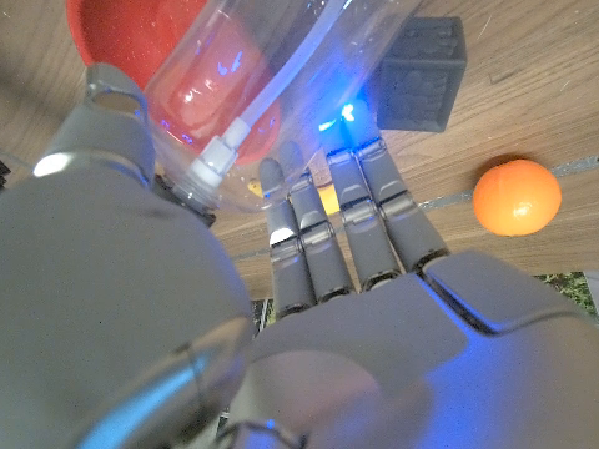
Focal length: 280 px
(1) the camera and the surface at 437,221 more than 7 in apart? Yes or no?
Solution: yes
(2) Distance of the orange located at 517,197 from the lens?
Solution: roughly 10 in
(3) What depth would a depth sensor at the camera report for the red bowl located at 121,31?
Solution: roughly 9 in
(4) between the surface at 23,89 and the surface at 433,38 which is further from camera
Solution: the surface at 23,89
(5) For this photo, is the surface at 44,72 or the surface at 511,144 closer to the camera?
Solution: the surface at 511,144
